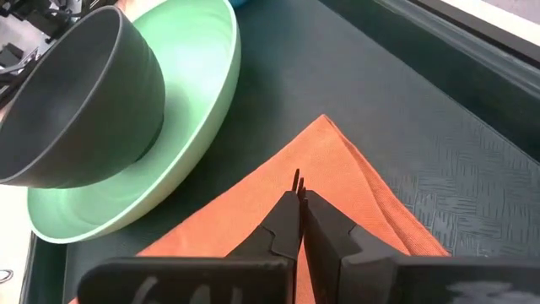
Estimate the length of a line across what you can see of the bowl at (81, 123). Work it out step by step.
True size ≈ 12.3 cm
Opposite edges: (14, 184), (149, 49)
Size in pixels = √((149 − 14)² + (184 − 49)²) = 191 px
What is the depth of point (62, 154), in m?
0.160
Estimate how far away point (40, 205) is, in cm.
23.5
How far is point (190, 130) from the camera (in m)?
0.229
